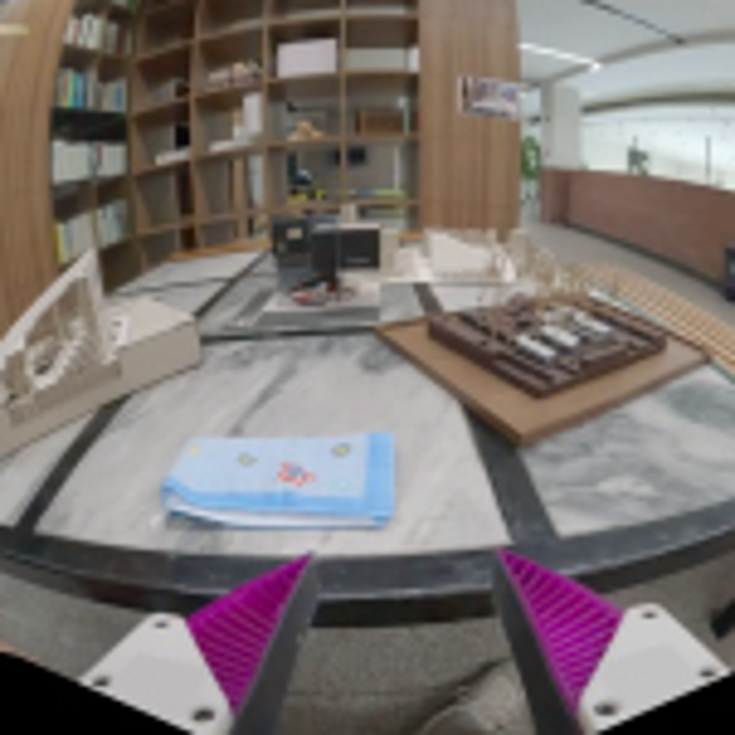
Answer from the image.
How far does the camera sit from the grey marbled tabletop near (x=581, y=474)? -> The camera is 425 mm from the grey marbled tabletop near (x=581, y=474).
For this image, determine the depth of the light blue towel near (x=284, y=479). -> 426 mm from the camera.
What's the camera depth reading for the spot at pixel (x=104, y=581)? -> About 314 mm from the camera.
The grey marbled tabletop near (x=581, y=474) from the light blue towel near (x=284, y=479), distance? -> About 327 mm apart.
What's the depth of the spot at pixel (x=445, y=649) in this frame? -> Maybe 641 mm.
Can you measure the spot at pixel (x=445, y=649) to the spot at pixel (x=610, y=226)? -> Somewhere around 6464 mm.
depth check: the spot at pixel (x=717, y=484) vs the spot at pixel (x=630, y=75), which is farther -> The spot at pixel (x=630, y=75) is further away.
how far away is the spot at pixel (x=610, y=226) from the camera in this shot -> Its depth is about 5387 mm.
